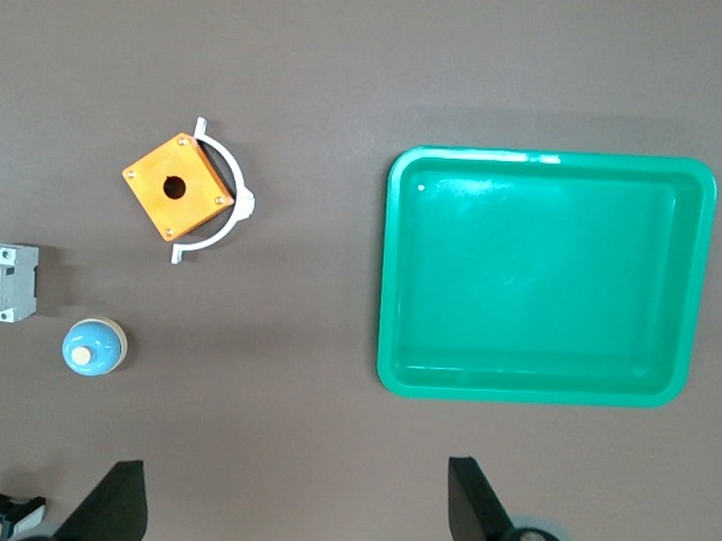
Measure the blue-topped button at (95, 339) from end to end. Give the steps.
Real span ≈ 5.9 cm
Opposite edges: (95, 319), (95, 375)
Span in pixels = 375 - 319 = 56 px
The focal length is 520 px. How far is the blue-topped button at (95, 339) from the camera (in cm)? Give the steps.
Depth = focal length · real span / span in pixels = 520 · 5.9 / 56 = 54.8 cm
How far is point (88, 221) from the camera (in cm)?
55.2
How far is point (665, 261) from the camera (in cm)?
54.9
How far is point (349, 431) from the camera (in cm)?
58.9
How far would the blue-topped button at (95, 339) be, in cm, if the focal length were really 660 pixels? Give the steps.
Depth = focal length · real span / span in pixels = 660 · 5.9 / 56 = 69.5 cm
